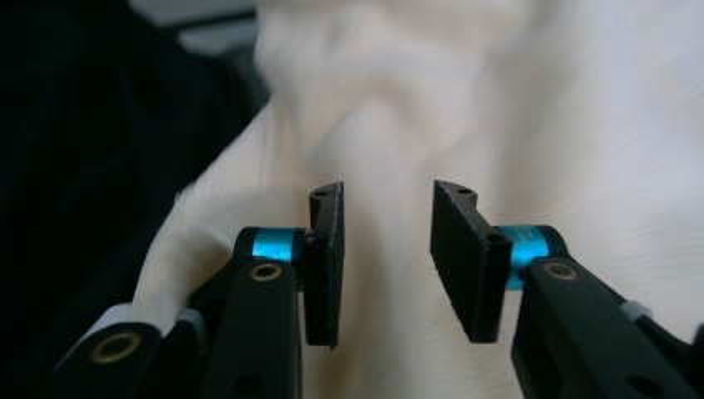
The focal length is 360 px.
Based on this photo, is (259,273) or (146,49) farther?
(146,49)

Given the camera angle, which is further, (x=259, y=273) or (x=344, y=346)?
(x=344, y=346)

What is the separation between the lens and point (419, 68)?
207 millimetres

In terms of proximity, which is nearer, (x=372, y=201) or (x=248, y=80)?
(x=372, y=201)

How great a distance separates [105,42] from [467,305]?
31.7 cm

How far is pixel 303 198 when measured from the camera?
18.0cm

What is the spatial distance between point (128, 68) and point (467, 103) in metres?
0.240

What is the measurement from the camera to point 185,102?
0.259m

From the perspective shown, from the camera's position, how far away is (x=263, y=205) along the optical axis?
18.0cm

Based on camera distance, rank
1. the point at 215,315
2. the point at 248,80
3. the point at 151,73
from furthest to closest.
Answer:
the point at 248,80, the point at 151,73, the point at 215,315

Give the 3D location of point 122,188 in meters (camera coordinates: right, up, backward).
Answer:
(-0.138, 0.006, -0.215)

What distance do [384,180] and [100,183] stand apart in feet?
0.546

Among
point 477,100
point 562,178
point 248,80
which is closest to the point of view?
point 562,178

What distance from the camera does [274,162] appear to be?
7.51 inches

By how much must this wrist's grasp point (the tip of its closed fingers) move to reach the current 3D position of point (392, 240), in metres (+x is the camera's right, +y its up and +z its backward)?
(0.009, -0.011, -0.042)

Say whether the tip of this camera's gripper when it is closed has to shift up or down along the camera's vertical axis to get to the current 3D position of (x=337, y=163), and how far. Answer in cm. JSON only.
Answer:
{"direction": "up", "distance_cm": 2.4}

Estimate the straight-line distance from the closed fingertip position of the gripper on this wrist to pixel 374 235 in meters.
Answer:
0.045

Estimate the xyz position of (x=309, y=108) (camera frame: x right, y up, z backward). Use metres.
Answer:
(-0.024, 0.051, -0.205)

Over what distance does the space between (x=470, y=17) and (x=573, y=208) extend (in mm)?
141

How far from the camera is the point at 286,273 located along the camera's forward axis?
67 millimetres

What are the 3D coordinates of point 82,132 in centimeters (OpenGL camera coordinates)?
(-16.2, 4.0, -21.5)

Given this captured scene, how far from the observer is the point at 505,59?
203 mm

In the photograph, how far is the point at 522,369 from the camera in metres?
0.070

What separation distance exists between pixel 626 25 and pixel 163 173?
288mm

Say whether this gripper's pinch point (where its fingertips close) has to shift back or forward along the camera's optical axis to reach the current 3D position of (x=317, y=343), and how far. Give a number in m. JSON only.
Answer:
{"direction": "back", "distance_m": 0.031}

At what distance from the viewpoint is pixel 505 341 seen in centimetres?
11.3

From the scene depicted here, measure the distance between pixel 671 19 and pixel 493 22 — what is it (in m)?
0.095
